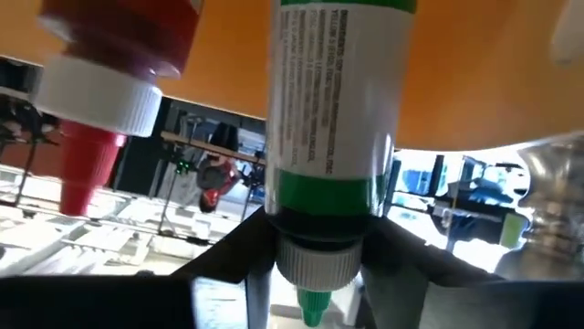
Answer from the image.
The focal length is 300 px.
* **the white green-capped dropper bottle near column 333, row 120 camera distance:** 7.0cm.
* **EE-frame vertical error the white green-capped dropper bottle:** 4.2cm up.
